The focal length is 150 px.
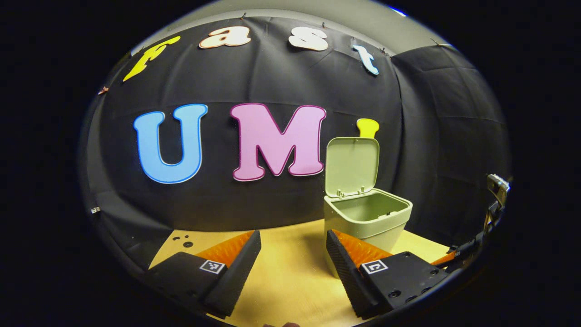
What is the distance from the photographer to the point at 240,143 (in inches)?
17.55

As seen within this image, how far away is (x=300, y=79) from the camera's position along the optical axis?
444mm

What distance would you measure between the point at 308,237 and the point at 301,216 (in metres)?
0.117

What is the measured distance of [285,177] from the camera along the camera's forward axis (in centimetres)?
54.7

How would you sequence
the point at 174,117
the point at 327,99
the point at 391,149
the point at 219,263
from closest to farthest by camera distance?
1. the point at 219,263
2. the point at 174,117
3. the point at 327,99
4. the point at 391,149

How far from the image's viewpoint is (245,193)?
52.3cm

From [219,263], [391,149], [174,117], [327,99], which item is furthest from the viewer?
[391,149]

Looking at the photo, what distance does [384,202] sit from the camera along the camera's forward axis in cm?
35.7

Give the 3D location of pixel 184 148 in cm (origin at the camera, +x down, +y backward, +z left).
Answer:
(-7.6, -38.9, 35.7)

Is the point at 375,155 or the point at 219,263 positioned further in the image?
the point at 375,155

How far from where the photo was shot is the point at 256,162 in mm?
482

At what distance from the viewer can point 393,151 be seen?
735mm

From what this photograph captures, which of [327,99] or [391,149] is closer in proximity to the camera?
[327,99]

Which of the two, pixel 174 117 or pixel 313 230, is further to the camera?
pixel 313 230

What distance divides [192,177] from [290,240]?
48.5 cm

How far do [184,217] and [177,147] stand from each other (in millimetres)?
353

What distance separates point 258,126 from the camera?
44.4 cm

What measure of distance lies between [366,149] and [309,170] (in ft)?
0.748

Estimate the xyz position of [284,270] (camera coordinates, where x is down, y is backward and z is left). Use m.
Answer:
(0.391, -0.375, 0.022)

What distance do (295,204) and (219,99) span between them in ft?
1.787

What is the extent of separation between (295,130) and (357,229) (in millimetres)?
393

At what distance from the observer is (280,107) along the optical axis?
1.461 feet

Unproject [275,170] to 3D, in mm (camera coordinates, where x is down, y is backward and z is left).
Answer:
(8, -514, 57)
